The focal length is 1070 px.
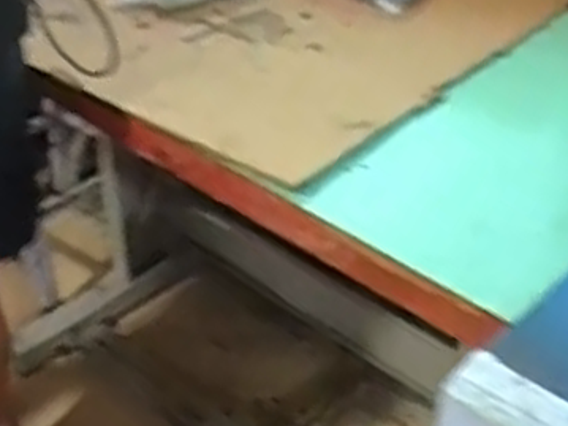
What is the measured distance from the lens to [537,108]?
1.17 metres

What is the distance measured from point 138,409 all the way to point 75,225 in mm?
479

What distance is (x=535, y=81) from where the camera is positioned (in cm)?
119.1

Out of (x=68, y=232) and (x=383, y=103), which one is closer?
(x=383, y=103)

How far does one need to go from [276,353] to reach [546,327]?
131.3 cm

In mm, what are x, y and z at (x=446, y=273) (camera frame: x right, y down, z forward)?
(155, 57, 1009)

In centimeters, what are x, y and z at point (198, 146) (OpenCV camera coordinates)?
(-8.8, -6.8, 110.3)

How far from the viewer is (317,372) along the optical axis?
1.84 meters

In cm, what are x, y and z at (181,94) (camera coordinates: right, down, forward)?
(-11.0, -12.7, 115.6)

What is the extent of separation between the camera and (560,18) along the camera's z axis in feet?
4.19

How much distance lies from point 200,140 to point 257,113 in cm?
6.6

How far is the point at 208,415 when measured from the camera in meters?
1.75

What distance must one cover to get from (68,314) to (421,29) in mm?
913

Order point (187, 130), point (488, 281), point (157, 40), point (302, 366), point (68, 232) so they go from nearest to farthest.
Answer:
point (488, 281) < point (187, 130) < point (157, 40) < point (302, 366) < point (68, 232)

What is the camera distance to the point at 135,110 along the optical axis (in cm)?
114.7

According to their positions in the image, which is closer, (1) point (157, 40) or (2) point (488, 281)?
(2) point (488, 281)

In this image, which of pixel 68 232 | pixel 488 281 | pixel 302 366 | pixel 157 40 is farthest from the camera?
pixel 68 232

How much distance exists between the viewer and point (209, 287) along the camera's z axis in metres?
1.92

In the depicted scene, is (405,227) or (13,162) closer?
(405,227)

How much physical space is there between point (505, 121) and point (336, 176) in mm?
225

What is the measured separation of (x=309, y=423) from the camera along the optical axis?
1765mm

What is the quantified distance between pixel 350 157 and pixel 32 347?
1.00 meters

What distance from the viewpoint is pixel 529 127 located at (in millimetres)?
1145
